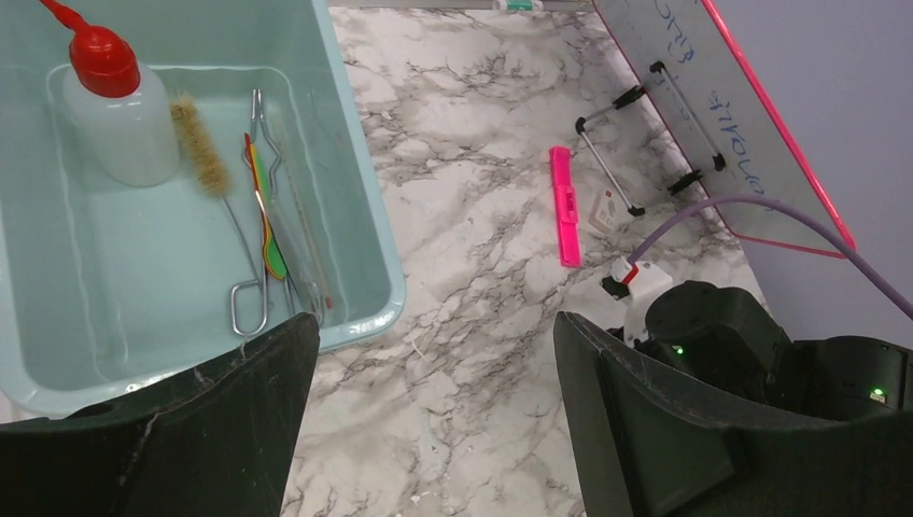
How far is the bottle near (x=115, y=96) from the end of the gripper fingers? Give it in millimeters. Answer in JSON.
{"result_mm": 296}
